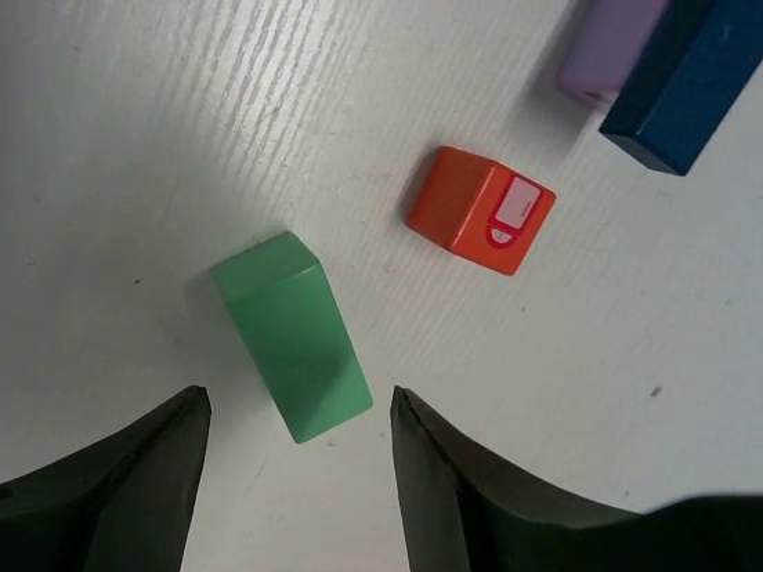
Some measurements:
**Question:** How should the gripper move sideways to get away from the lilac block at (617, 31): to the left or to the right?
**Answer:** left

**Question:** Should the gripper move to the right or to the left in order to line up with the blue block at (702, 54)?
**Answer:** right

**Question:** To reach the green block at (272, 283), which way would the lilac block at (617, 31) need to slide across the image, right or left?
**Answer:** left

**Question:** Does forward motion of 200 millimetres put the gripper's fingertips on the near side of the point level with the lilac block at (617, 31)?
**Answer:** no

